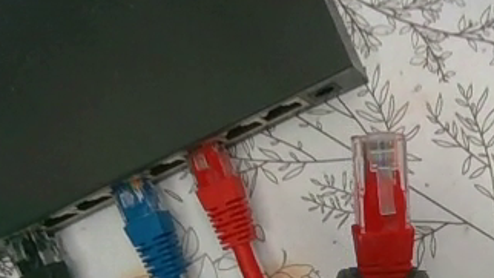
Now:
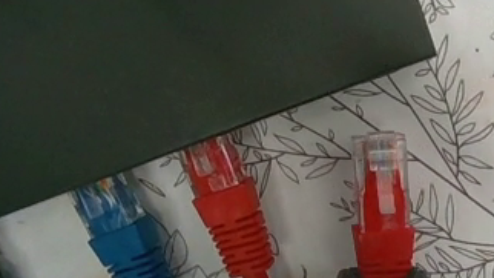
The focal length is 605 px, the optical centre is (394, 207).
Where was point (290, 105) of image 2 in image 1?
[255, 109]
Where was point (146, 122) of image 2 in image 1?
[161, 130]
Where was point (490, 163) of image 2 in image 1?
[418, 156]
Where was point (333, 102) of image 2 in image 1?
[300, 120]
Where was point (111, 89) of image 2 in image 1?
[139, 110]
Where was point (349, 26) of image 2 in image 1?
[292, 52]
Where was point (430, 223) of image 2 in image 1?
hidden
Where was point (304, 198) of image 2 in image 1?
[282, 195]
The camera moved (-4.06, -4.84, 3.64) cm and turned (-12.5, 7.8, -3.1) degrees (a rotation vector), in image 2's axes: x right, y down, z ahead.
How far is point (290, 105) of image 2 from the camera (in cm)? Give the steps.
Same point in image 1: (255, 109)
Lens distortion: small
Without the rotation = (255, 109) rotated by (12.5, -7.8, 3.1) degrees = (162, -52)
Disparity in y = -52 − 105 = -157 px
Pixels from centre = -52 − 207 = -259 px
Depth = (focal length × move down − pixels from centre × move ahead) / disparity = (605 × (-4.84) − (-259) × 3.64) / (-157) = (-2928.2 − (-942.76)) / (-157) = -1985.44 / (-157) = 12.6 cm
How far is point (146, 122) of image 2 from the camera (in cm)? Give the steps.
Same point in image 1: (161, 130)
Lens distortion: small
Without the rotation = (161, 130) rotated by (12.5, -7.8, 3.1) degrees = (52, -38)
Disparity in y = -38 − 122 = -160 px
Pixels from centre = -38 − 207 = -245 px
Depth = (focal length × move down − pixels from centre × move ahead) / disparity = (605 × (-4.84) − (-245) × 3.64) / (-160) = (-2928.2 − (-891.8)) / (-160) = -2036.4 / (-160) = 12.7 cm
